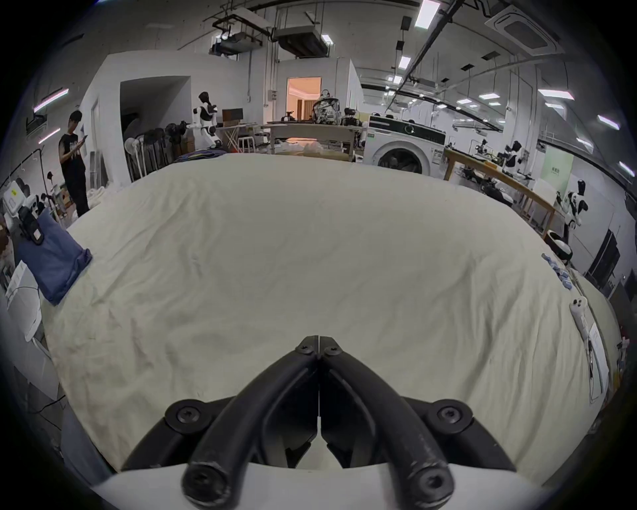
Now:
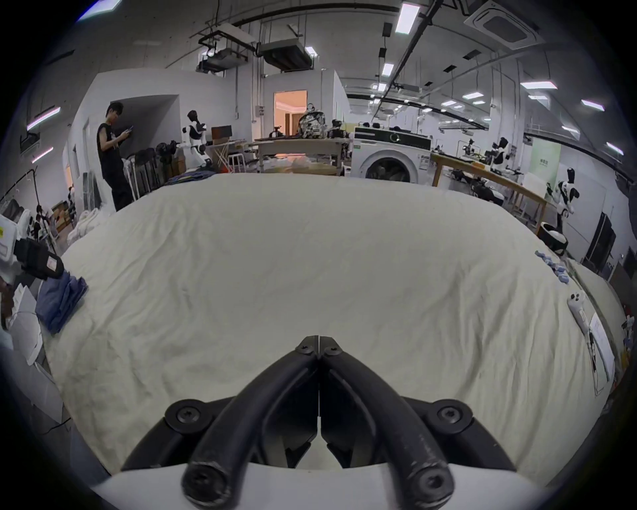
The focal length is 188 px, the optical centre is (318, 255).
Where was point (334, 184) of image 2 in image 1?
[346, 169]
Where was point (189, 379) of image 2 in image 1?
[195, 349]
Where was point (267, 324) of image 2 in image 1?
[281, 295]
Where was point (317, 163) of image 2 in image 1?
[328, 150]
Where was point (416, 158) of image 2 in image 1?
[429, 152]
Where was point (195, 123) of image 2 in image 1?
[206, 104]
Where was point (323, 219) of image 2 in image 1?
[338, 200]
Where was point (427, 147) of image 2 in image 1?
[441, 142]
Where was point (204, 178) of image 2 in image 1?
[215, 156]
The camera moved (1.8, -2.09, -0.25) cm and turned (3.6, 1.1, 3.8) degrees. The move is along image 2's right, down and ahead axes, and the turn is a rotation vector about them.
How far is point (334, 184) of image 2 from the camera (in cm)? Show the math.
Same point in image 1: (346, 169)
Lens distortion: small
Without the rotation = (346, 169) rotated by (-3.6, -1.1, -3.8) degrees = (336, 182)
Shift in x = 336 - 334 = 2 px, too small to triangulate
Estimated depth ~ 72.4 cm
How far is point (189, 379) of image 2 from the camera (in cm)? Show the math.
Same point in image 1: (195, 349)
Lens distortion: too large to triangulate
Estimated depth ~ 14.5 cm
